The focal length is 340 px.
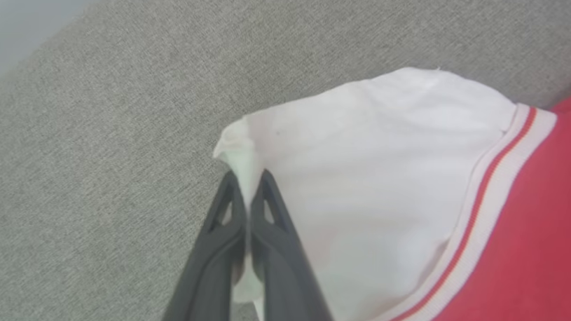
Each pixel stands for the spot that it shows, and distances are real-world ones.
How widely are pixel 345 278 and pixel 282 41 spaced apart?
132 millimetres

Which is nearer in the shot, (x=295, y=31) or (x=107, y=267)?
(x=107, y=267)

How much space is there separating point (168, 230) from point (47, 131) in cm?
10.4

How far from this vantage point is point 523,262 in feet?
0.535

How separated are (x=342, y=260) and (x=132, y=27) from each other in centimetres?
18.9

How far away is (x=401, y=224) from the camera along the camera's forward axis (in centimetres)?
16.4

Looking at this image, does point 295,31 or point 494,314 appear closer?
point 494,314

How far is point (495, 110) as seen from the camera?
0.173m

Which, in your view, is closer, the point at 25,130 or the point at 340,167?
the point at 340,167

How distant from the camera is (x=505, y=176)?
170mm

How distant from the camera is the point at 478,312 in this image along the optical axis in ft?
0.526

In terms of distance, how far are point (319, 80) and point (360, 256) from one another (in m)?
0.094

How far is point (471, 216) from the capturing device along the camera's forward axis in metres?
0.167

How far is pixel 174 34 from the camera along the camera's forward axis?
0.673 feet

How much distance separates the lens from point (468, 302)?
16.2cm

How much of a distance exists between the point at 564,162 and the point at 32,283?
0.933ft

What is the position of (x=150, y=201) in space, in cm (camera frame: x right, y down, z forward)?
(-7.3, 2.2, 18.1)

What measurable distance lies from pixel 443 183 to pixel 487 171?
0.89 inches

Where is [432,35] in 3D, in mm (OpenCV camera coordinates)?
(80, -68, 189)

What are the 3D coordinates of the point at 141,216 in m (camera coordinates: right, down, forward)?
(-0.078, 0.030, 0.180)

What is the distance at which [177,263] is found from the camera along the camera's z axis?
6.82 inches
